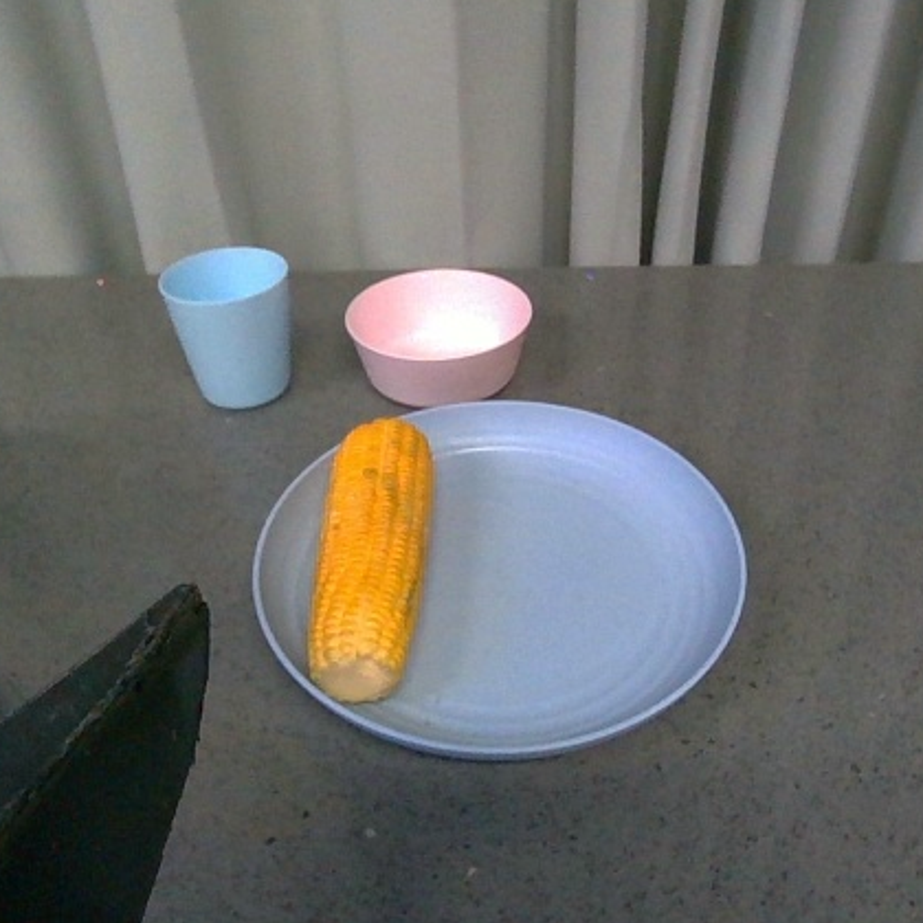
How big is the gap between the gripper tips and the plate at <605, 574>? It's 32.8 cm.
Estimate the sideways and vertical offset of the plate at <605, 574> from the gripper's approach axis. It's 4.4 cm to the right and 21.0 cm down in the gripper's frame.
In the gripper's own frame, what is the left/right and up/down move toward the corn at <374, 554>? Aligning the claw with the corn at <374, 554> in the gripper's frame takes 6.0 cm to the left and 17.1 cm down.
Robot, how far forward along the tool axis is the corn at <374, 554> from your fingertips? Something like 21.5 cm.
